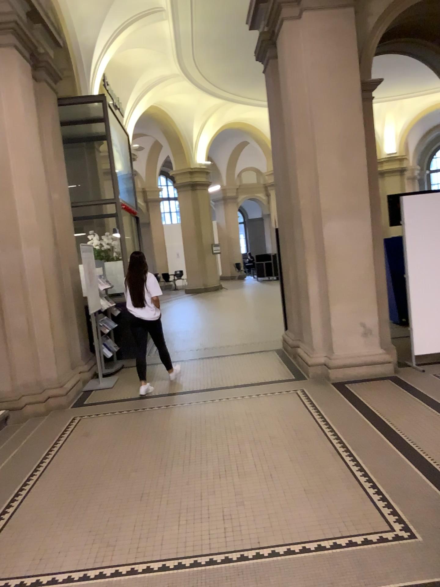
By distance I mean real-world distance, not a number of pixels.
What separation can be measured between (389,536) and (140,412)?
290 centimetres

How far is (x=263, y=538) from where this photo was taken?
2621 millimetres

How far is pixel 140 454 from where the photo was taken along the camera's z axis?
3.90m

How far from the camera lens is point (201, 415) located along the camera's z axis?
4.62 m

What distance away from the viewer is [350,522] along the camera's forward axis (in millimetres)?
2676

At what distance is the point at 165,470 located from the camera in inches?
140

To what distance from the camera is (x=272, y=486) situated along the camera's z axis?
316 centimetres

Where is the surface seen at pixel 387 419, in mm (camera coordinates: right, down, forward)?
(1371, 1053, 4039)

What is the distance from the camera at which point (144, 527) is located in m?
2.84

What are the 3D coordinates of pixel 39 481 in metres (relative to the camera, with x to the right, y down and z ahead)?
(-1.33, 1.39, 3.59)

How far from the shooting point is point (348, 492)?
2.98 meters

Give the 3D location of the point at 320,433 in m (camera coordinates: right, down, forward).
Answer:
(0.80, 1.13, 3.93)

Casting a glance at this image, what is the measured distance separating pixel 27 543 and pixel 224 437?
1.69 metres

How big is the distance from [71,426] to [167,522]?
2.16m

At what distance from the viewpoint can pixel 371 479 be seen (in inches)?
122
